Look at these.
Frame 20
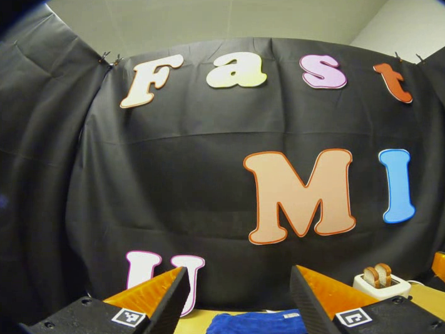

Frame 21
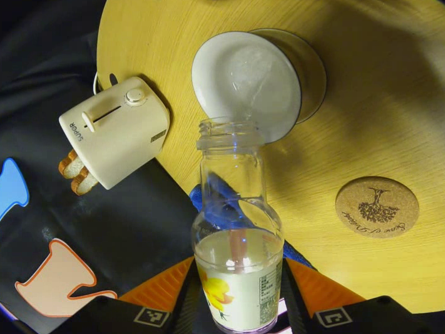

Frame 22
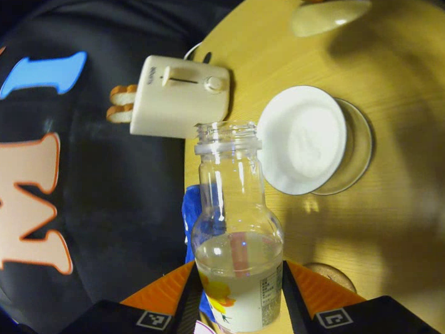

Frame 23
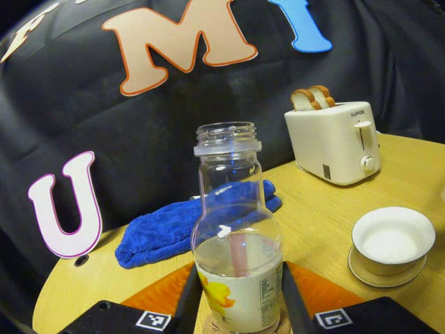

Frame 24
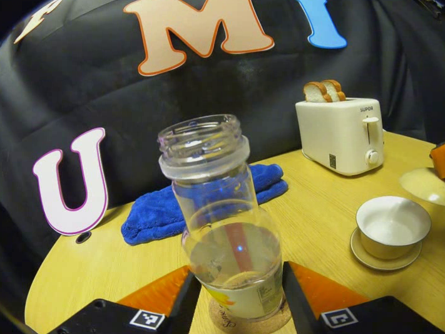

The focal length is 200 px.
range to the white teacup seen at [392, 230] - 13.6 cm.
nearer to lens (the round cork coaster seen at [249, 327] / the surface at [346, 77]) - The round cork coaster seen at [249, 327].
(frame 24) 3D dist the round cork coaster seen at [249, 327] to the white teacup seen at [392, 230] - 17.5 cm.
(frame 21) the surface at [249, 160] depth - 9.9 cm.
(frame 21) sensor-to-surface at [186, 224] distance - 46.5 cm.
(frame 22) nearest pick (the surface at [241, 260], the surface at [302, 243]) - The surface at [241, 260].
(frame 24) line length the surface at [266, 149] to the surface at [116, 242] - 44.1 cm.
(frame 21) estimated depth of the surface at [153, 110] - 27.8 cm.
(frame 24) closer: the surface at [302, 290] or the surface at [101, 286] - The surface at [302, 290].
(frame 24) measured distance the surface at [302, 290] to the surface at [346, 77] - 61.9 cm.
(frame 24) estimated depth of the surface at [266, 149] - 52.7 cm.
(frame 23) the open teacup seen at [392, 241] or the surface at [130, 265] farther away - The surface at [130, 265].
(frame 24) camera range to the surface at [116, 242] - 32.6 cm.
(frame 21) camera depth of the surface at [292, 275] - 10.0 cm.
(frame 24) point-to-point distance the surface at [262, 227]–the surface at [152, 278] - 21.2 cm.
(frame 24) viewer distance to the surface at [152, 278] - 21.9 cm.
